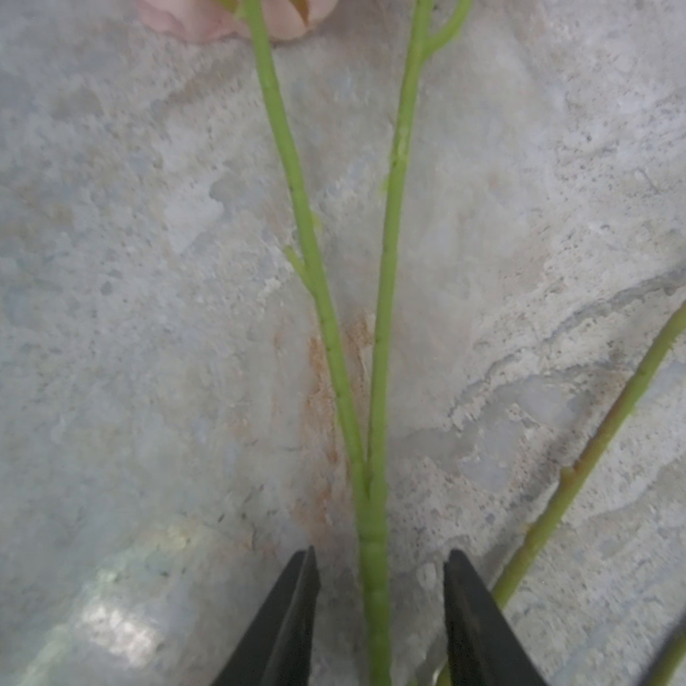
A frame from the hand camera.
how far do my fingers have to go to hit the green stem at (685, 639), each way
I need it in mm.
About 95 mm to the right, 39 mm down and 6 mm forward.
